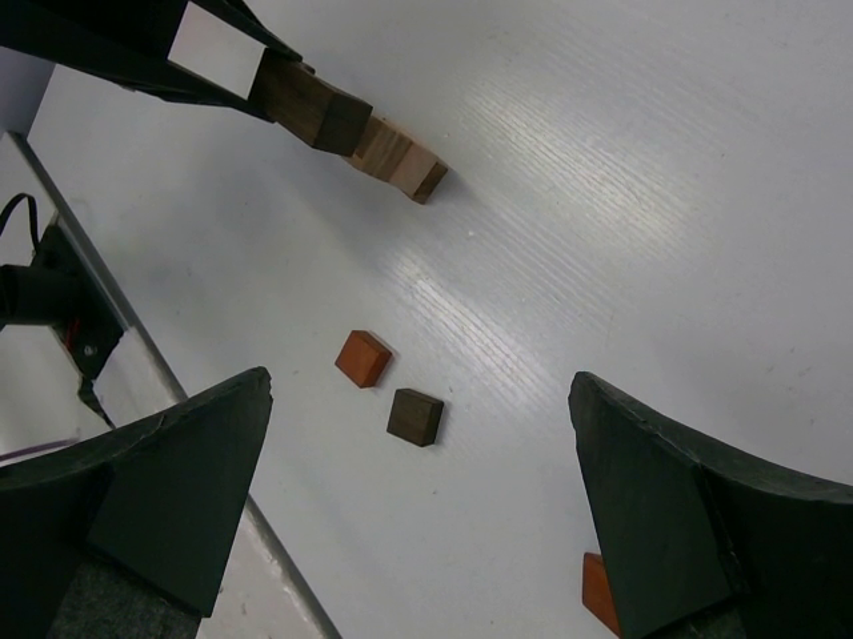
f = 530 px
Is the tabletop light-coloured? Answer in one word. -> Yes
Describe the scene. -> A pale tabletop holds several small wooden blocks in reddish-brown, dark brown and lighter wood tones. Dark gripper fingers show at the bottom left and bottom right, and another dark gripper reaches in from the top left with a brown block. Past the table's edge on the left are a black device and a cable.
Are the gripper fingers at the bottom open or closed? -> Open
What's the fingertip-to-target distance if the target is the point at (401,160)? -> My estimate: 19.6 cm.
